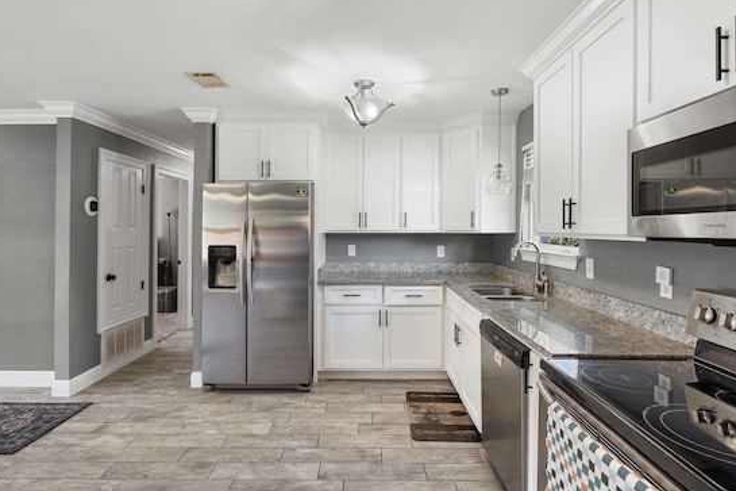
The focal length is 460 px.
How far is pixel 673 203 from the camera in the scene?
150 cm

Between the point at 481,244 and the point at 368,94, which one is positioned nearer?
the point at 368,94

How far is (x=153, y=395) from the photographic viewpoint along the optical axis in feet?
12.3

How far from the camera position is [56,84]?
3.28m

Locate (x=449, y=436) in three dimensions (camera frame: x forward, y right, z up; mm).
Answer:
(2958, 521, -1229)

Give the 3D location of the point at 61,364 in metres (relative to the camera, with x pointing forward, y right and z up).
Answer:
(3.72, -2.52, -0.98)

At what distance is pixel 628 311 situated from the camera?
2.30 metres

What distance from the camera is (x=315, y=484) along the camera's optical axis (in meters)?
2.39

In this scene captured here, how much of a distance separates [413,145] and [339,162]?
28.6 inches

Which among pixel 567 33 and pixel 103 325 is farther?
pixel 103 325

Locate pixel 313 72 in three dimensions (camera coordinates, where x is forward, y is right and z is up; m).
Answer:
(2.99, -0.35, 1.12)

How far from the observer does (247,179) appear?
13.1 ft

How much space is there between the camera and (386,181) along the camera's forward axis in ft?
14.4

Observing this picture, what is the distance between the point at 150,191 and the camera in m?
5.05

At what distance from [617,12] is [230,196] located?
2912mm

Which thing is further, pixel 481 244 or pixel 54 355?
pixel 481 244

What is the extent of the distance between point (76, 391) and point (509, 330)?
11.8 feet

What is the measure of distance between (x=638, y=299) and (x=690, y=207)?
987mm

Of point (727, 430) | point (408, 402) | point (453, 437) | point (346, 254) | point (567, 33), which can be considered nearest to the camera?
point (727, 430)

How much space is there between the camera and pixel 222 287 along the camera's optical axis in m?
3.82

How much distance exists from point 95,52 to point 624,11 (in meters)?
2.76

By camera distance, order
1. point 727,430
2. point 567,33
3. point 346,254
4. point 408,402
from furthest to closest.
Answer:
1. point 346,254
2. point 408,402
3. point 567,33
4. point 727,430

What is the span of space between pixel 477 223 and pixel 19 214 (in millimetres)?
4023
